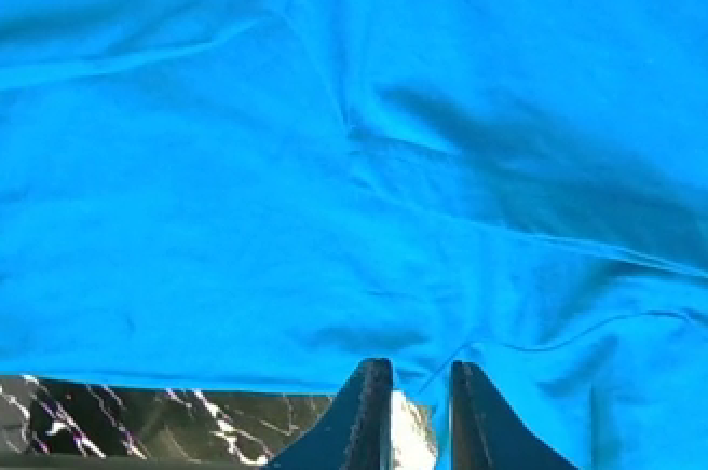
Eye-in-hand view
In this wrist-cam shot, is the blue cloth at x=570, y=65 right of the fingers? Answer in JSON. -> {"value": true}
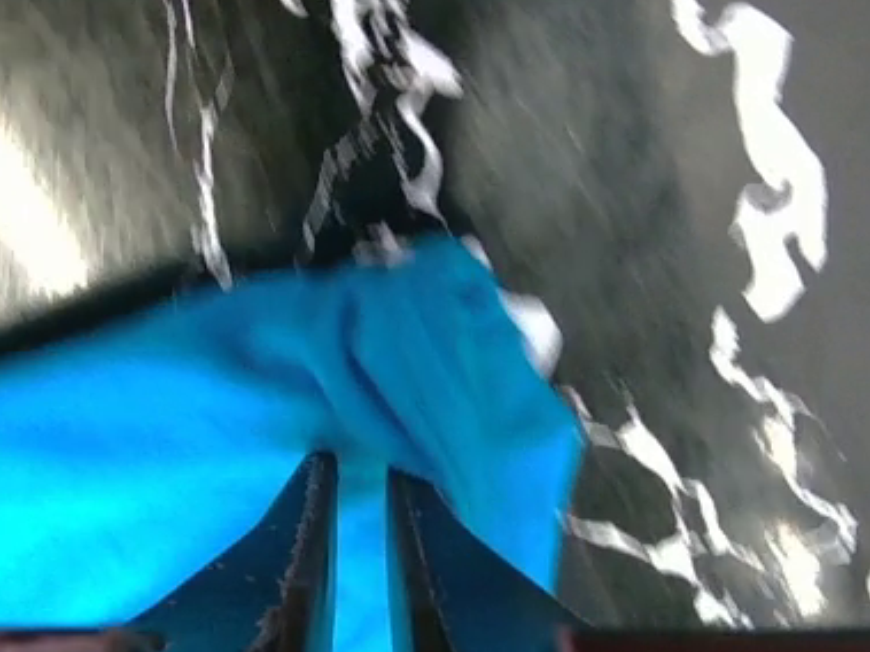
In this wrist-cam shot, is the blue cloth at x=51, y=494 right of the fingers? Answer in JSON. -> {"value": false}
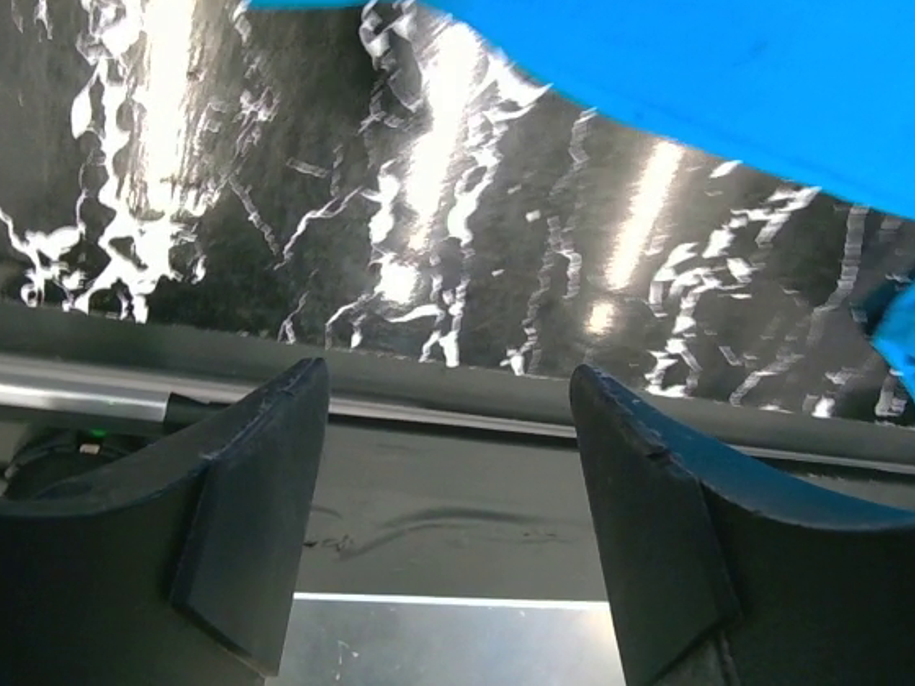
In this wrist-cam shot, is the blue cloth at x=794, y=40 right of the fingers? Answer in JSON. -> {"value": true}
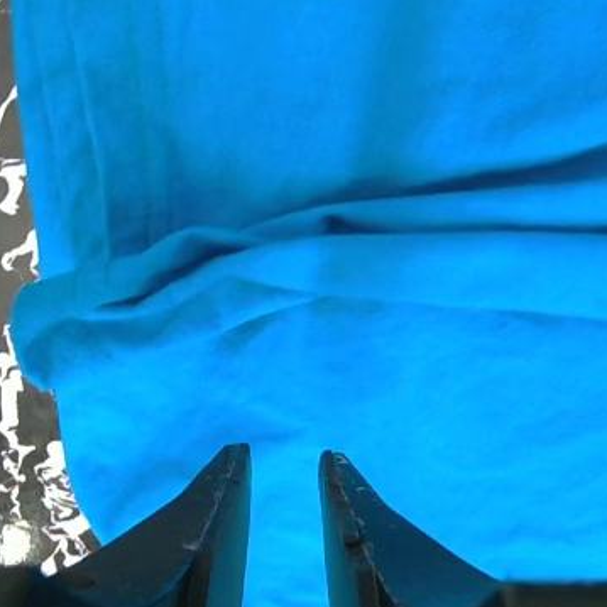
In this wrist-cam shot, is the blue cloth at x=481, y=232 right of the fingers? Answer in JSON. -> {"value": true}
